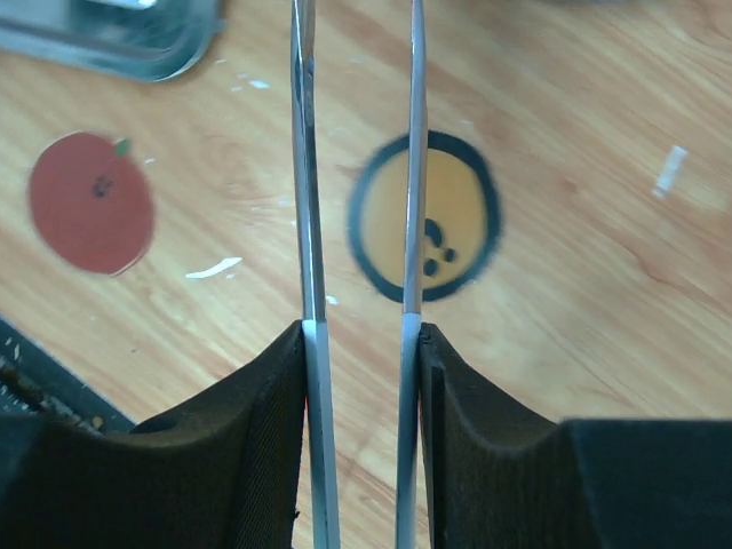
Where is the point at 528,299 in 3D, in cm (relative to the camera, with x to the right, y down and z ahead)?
(8.6, 1.3, 25.6)

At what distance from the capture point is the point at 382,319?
272 millimetres

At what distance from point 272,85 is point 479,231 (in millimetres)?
139

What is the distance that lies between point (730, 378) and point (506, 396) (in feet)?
0.73

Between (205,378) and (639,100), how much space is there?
28.1 centimetres

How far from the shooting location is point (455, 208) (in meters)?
0.26

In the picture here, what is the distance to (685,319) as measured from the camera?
0.24 metres

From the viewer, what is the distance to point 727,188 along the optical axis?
0.23 meters

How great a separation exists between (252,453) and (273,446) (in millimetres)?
15

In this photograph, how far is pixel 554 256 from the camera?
251 mm

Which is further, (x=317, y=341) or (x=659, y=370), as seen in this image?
(x=659, y=370)

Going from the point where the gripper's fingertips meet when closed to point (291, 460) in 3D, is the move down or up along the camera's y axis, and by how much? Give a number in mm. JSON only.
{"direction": "down", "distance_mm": 23}

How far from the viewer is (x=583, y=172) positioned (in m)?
0.24

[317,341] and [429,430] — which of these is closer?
[429,430]

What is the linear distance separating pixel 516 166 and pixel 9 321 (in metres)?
0.32

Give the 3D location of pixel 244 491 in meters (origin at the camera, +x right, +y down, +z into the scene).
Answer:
(-0.019, 0.033, 0.076)

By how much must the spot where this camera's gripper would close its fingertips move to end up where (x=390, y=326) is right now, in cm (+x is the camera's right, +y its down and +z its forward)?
(1.3, 1.0, 12.2)

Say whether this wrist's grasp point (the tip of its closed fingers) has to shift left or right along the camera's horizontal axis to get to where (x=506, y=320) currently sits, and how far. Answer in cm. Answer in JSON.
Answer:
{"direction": "right", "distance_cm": 7.4}

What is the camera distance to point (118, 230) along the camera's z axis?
0.974ft

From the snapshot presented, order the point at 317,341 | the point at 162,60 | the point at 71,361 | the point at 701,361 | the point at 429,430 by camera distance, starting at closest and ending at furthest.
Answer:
the point at 429,430 < the point at 317,341 < the point at 701,361 < the point at 162,60 < the point at 71,361

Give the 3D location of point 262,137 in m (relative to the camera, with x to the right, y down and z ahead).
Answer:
(-0.057, -0.076, 0.275)

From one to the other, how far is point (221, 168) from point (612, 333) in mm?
231

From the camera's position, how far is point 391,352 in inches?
10.73

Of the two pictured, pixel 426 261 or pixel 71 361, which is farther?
pixel 71 361

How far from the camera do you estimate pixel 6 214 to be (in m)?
0.31

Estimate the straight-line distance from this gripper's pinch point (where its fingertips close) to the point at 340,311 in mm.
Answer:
127

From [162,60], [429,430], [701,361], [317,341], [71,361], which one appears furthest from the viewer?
[71,361]
